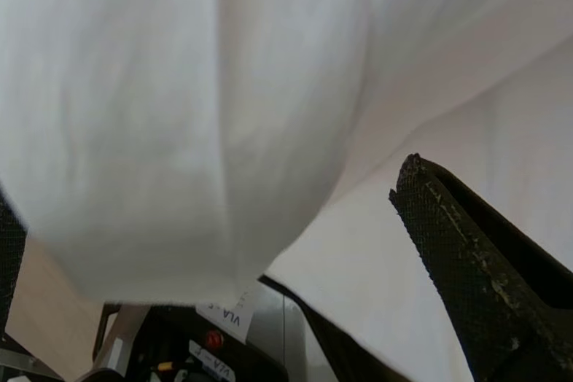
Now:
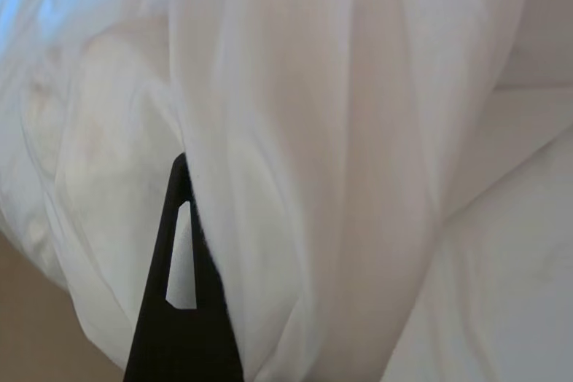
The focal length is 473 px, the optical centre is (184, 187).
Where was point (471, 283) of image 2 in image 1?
[528, 196]
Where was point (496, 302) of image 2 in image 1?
[568, 229]
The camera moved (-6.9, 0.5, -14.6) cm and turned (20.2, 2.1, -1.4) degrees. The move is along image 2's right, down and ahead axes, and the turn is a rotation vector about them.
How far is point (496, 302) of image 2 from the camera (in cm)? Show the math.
Match in image 1: (568, 229)
Lens distortion: small
Corrected for the turn = (568, 229) rotated by (-20.2, -2.1, 1.4) degrees = (574, 417)
Shift in y = 417 − 302 = 115 px
Pixels from centre = 417 − 187 = 230 px
Depth = (focal length × move down − pixels from centre × move ahead) ÷ shift = (473 × 0.5 − 230 × (-14.6)) ÷ 115 = (236.5 − (-3358)) ÷ 115 = 3594.5 ÷ 115 = 31.3 cm
